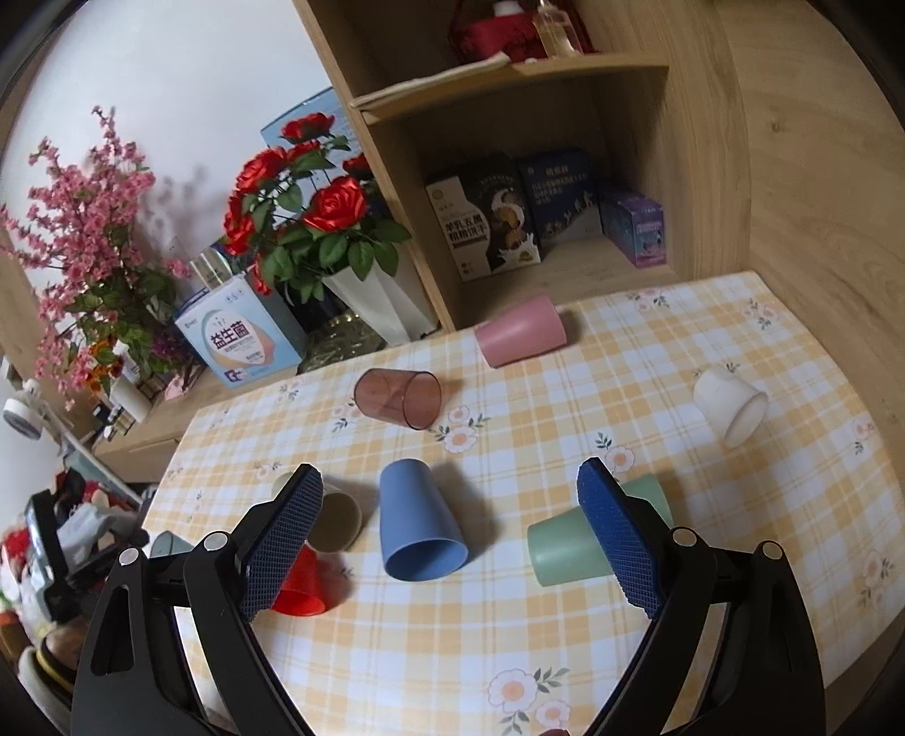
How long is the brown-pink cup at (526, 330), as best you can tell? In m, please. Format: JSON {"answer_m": 0.106}
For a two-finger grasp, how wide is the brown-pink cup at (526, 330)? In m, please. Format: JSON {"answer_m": 0.065}
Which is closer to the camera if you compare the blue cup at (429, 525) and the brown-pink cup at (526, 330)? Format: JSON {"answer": "blue cup"}
